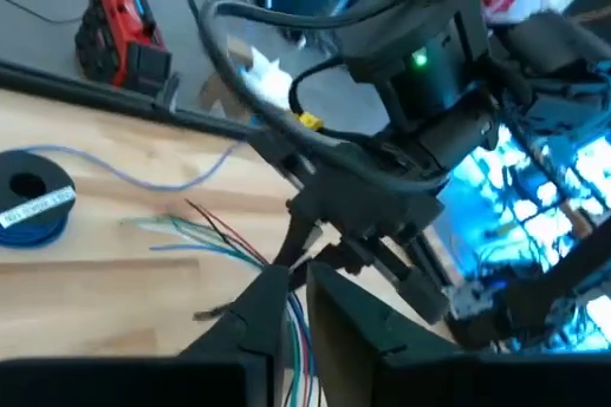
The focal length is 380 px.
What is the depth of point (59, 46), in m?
1.646
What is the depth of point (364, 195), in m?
0.216
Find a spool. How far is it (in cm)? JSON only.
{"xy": [21, 196], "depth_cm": 28.4}
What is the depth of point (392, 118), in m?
0.249
